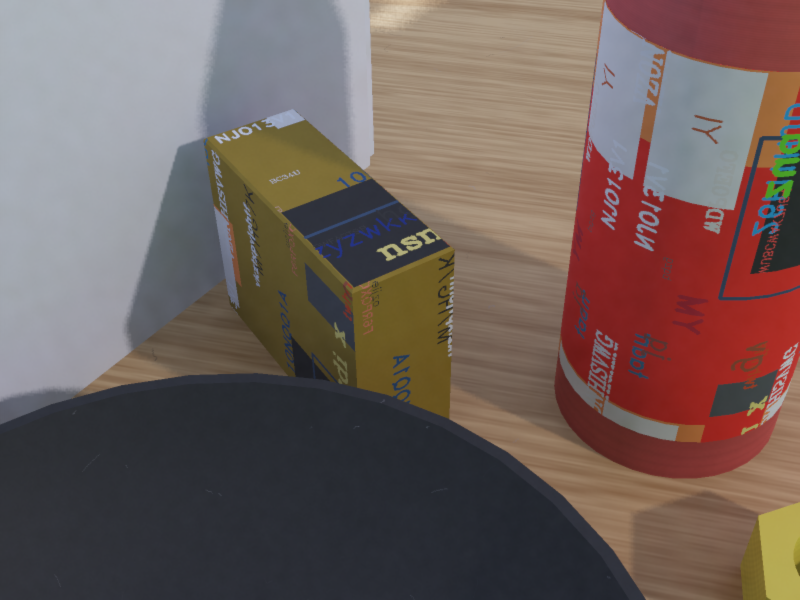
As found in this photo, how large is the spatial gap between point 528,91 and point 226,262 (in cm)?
17.8

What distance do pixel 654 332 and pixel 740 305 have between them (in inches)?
0.84

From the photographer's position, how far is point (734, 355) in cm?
24.2

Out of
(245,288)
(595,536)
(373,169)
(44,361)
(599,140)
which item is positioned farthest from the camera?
(373,169)

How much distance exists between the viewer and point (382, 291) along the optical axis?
0.790ft

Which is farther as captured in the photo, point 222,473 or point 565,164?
point 565,164

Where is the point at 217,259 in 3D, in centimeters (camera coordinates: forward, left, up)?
(33.1, 6.0, 1.3)

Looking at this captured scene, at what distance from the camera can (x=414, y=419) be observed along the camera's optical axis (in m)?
0.232

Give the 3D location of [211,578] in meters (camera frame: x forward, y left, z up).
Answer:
(0.240, 0.045, -0.066)

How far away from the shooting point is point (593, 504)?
267 millimetres

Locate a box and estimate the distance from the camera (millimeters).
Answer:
[331,264], 242 millimeters

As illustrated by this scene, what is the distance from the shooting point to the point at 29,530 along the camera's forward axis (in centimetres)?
23.3

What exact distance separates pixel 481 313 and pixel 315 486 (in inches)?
4.04

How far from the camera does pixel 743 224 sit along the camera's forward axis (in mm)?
216

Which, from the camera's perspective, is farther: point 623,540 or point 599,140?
point 623,540

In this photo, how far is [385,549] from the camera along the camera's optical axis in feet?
0.772

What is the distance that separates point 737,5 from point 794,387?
14.7 cm

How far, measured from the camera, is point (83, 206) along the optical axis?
10.75 inches
